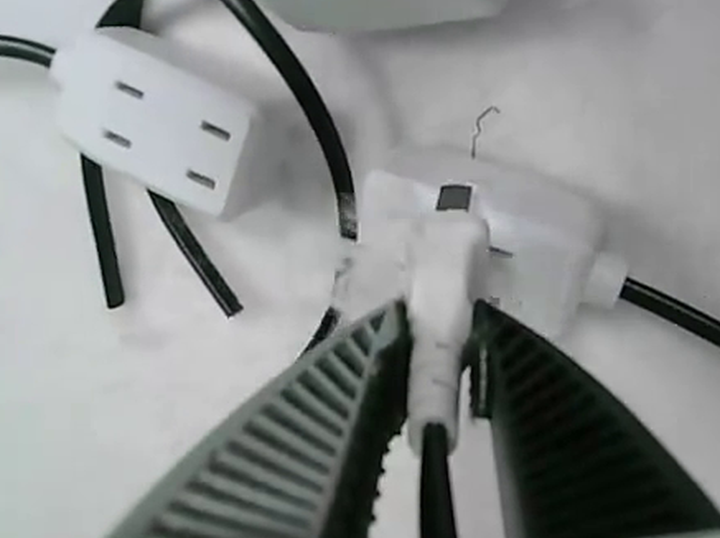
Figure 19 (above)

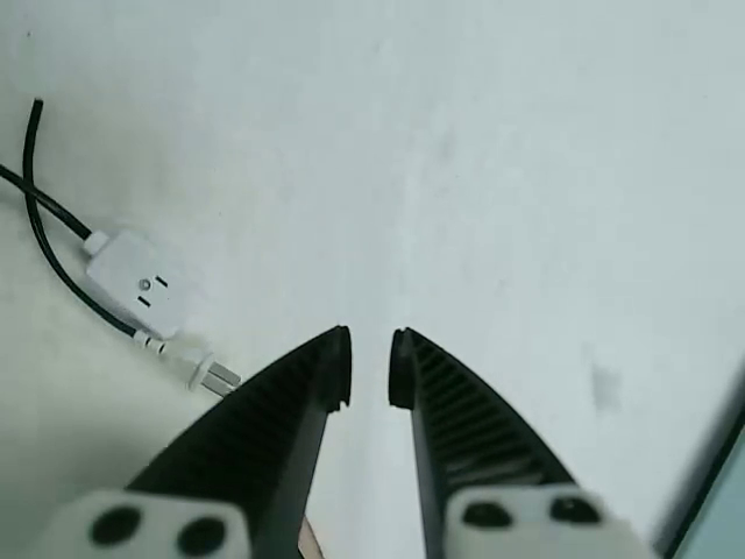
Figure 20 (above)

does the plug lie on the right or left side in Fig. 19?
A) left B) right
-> A
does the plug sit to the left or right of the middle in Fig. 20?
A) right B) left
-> B
